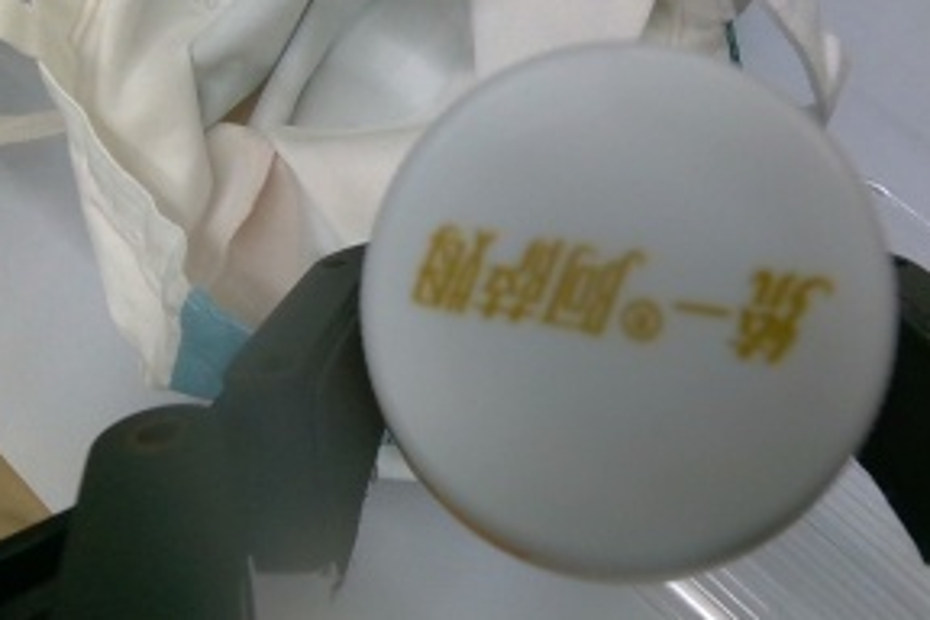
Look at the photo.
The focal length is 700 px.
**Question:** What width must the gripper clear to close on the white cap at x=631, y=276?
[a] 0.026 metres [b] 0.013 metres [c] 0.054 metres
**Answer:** [c]

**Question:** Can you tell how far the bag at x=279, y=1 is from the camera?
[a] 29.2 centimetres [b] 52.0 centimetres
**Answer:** [a]

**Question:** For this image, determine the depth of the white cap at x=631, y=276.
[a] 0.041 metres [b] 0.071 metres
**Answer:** [b]

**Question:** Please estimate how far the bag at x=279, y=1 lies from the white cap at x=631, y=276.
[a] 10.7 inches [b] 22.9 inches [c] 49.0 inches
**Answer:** [a]

